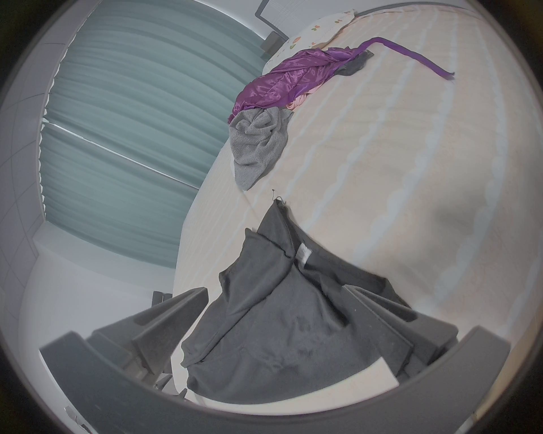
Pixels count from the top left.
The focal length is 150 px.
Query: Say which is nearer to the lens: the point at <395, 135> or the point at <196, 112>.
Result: the point at <395, 135>
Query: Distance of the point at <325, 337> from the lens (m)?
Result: about 0.11 m
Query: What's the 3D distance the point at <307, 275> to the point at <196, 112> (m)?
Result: about 1.60 m
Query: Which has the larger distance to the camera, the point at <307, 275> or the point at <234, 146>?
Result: the point at <234, 146>
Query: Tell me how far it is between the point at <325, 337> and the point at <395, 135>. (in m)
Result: about 0.23 m
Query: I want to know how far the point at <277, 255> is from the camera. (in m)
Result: about 0.19 m
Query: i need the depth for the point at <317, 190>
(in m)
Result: about 0.19 m
